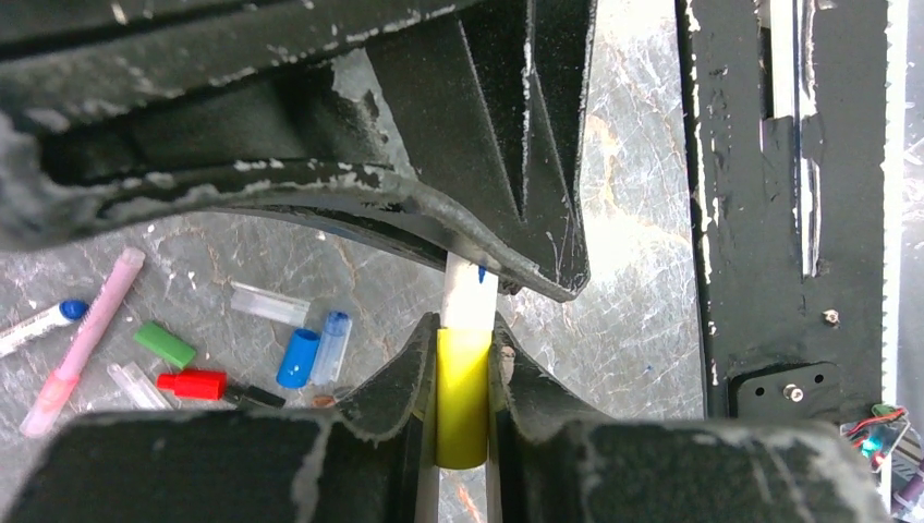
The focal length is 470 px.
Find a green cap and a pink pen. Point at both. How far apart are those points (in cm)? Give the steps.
Green cap: pixel (152, 337), depth ~ 25.2 cm
Pink pen: pixel (65, 375), depth ~ 24.9 cm
Difference in the image plane ~ 4.9 cm
Depth difference = 25.2 - 24.9 = 0.3 cm
Straight-line distance = sqrt(difference in the image plane**2 + depth difference**2) = sqrt(4.9**2 + 0.3**2) = 4.9 cm
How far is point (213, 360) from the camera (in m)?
0.267
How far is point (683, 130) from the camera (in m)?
0.267
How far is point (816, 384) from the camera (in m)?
0.301
